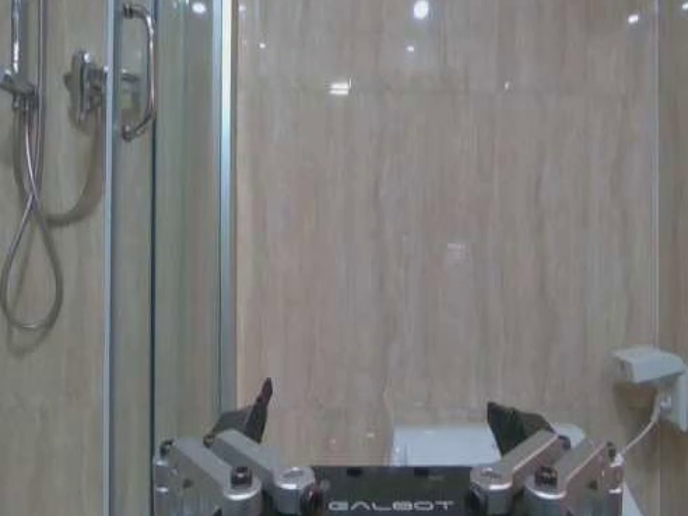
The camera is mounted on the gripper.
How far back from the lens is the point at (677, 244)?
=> approximately 107.3 cm
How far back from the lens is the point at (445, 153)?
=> approximately 112.5 cm
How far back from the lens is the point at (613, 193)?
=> approximately 111.7 cm
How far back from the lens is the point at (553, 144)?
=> approximately 112.5 cm
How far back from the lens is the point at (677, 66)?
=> approximately 109.7 cm
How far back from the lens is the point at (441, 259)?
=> approximately 111.3 cm
